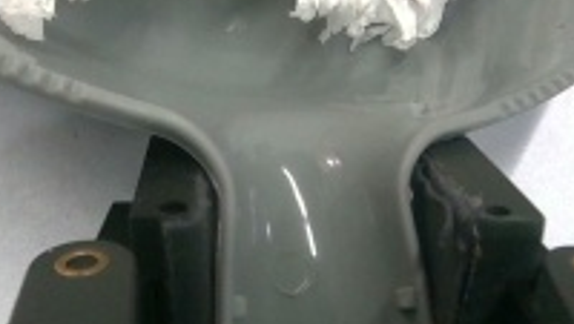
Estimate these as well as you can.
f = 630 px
- Give me the range from the camera to the spot at (124, 159). [inches] Use a full sentence.
- The spot at (124, 159) appears at a camera distance of 4.4 inches.
- Give me the range from the camera to the spot at (147, 225). [inches] Use a full sentence.
- The spot at (147, 225) appears at a camera distance of 3.1 inches.
- Give me the range from the camera to the spot at (371, 282). [inches] Use a full sentence.
- The spot at (371, 282) appears at a camera distance of 3.5 inches.
- Give me the range from the camera to the spot at (193, 242). [inches] Use a full sentence.
- The spot at (193, 242) appears at a camera distance of 3.1 inches.
- Give me the range from the camera to the spot at (96, 21). [inches] Use a full sentence.
- The spot at (96, 21) appears at a camera distance of 4.2 inches.
- Give me the range from the camera to the spot at (202, 207). [inches] Use a full sentence.
- The spot at (202, 207) appears at a camera distance of 3.3 inches.
